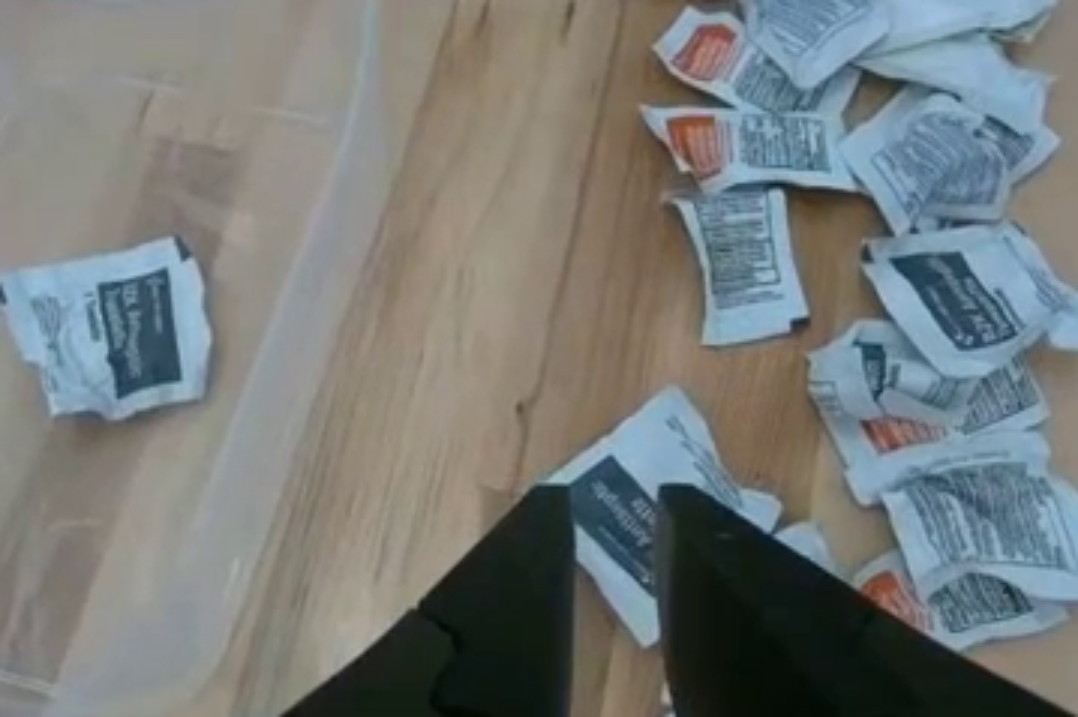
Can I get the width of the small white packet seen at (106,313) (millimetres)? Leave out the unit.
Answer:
49
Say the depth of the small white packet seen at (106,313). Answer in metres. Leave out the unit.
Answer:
0.265
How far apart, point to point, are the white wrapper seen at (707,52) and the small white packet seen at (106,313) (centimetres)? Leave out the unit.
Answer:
19.3
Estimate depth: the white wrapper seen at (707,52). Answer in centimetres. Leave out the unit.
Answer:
30.2
